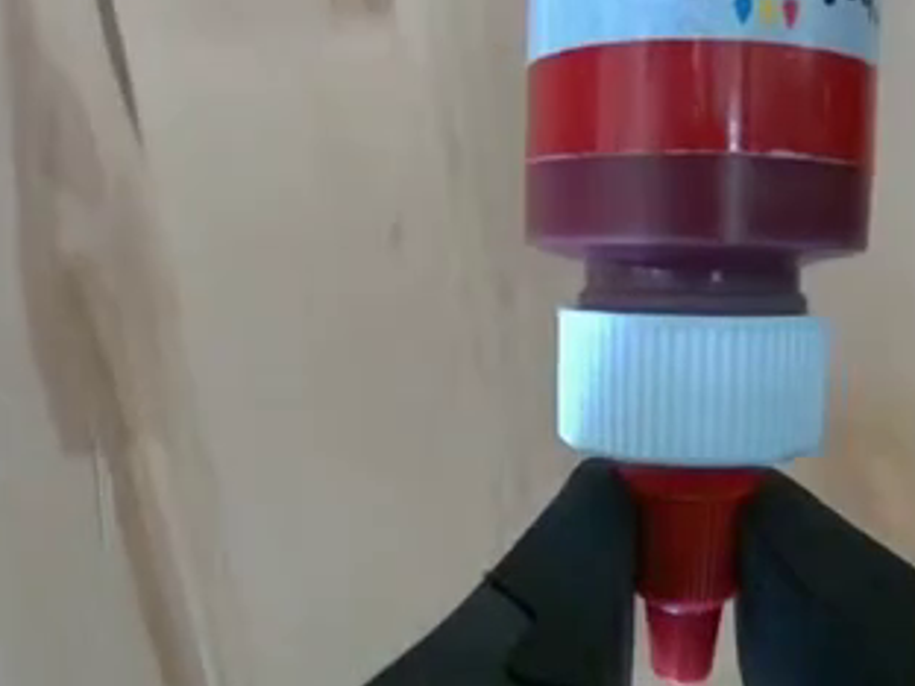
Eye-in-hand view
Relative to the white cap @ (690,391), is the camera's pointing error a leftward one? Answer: yes
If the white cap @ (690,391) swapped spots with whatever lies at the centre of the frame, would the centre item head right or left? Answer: right
